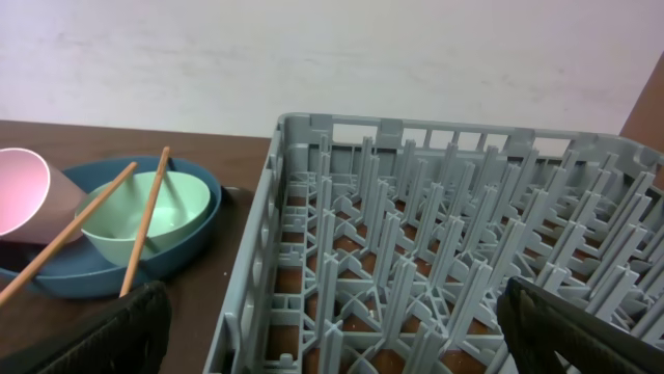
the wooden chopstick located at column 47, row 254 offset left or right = left by 21 centimetres
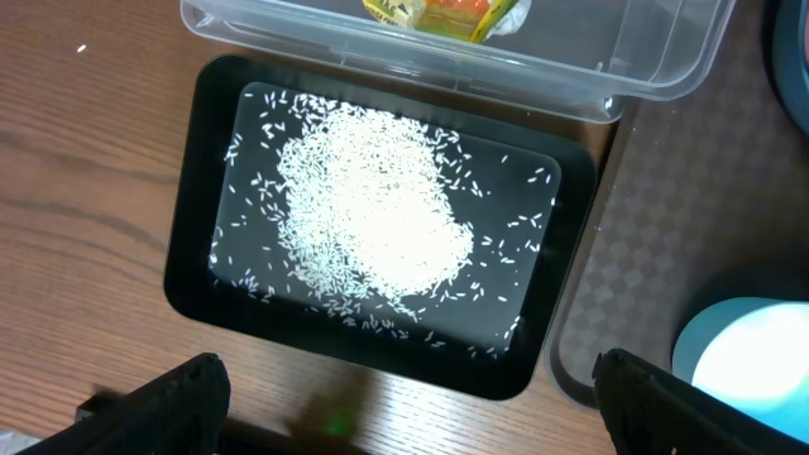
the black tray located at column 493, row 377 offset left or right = right by 7 centimetres
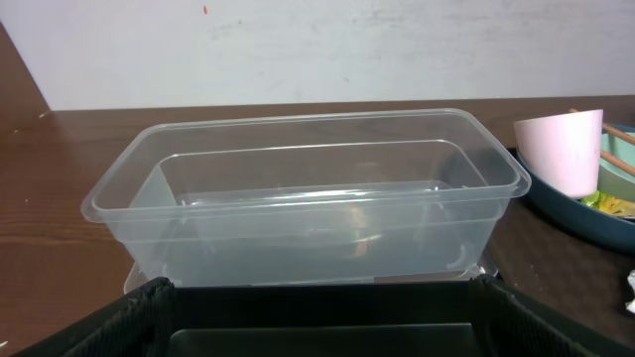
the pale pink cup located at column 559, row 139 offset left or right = right by 23 centimetres
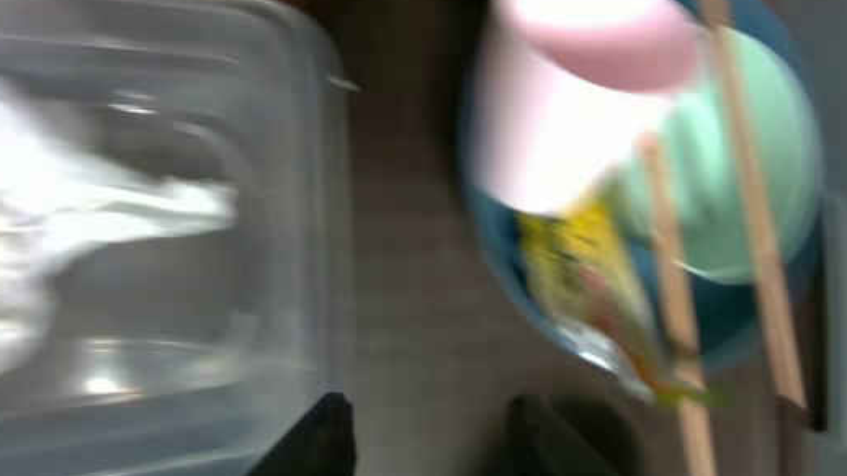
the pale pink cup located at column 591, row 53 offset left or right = right by 6 centimetres
